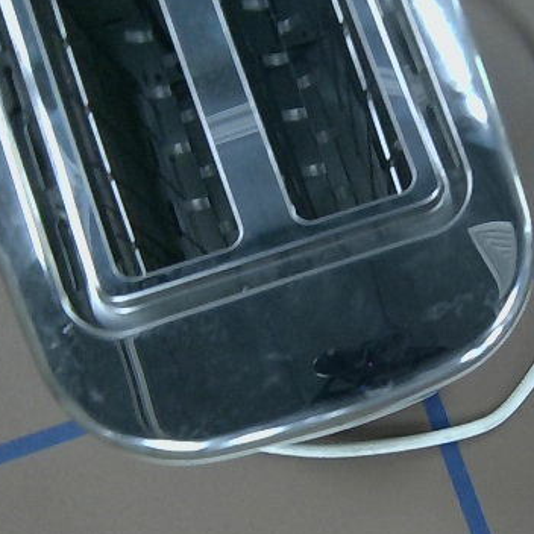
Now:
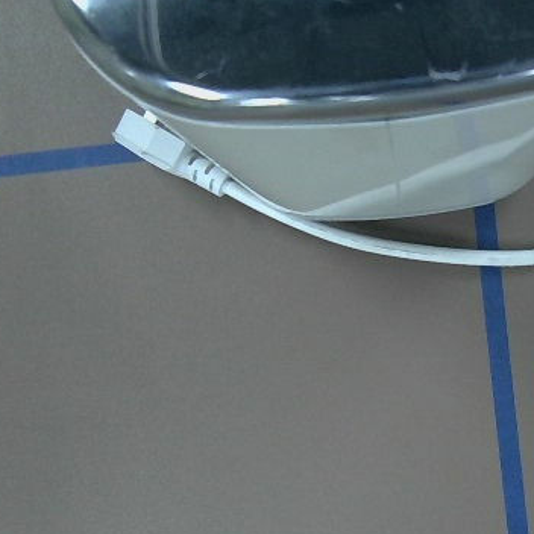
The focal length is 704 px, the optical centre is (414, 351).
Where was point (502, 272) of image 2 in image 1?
[458, 445]
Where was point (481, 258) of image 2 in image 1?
[438, 438]
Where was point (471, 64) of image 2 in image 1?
[395, 380]
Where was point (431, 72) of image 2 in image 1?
[366, 391]
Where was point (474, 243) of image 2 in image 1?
[428, 425]
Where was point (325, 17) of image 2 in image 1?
[276, 371]
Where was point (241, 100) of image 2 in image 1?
[222, 443]
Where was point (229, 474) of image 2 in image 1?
out of view
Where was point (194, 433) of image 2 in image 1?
out of view
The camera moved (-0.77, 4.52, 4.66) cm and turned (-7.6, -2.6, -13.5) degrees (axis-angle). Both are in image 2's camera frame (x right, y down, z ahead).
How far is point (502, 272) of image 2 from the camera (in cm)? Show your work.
Same point in image 1: (458, 445)
Lens distortion: small
With the camera's turn undone = (458, 445) rotated by (7.6, 2.6, 13.5) degrees = (477, 363)
Shift in y = 363 - 272 = 91 px
Pixels from centre = 363 - 351 = 12 px
Depth = (focal length · move down - pixels from centre · move ahead) / shift = (704 · 4.52 - 12 · 4.66) / 91 = (3182.08 - 55.92) / 91 = 3126.16 / 91 = 34.4 cm
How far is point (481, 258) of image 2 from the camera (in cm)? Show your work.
Same point in image 1: (438, 438)
Lens distortion: small
With the camera's turn undone = (438, 438) rotated by (7.6, 2.6, 13.5) degrees = (460, 352)
Shift in y = 352 - 258 = 94 px
Pixels from centre = 352 - 351 = 1 px
Depth = (focal length · move down - pixels from centre · move ahead) / shift = (704 · 4.52 - 1 · 4.66) / 94 = (3182.08 - 4.66) / 94 = 3177.42 / 94 = 33.8 cm
